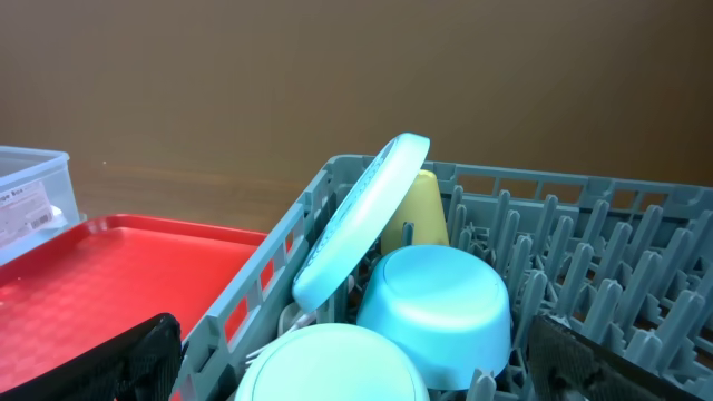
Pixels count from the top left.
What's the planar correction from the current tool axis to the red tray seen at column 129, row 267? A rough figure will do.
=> left 10 in, down 7 in
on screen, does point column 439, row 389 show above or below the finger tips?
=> below
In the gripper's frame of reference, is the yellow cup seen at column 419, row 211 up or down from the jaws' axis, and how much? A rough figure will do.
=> down 3 in
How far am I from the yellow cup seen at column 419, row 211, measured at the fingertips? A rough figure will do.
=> ~11 in
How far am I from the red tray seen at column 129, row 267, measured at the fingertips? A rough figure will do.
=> ~16 in
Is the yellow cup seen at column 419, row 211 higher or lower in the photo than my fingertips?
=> higher
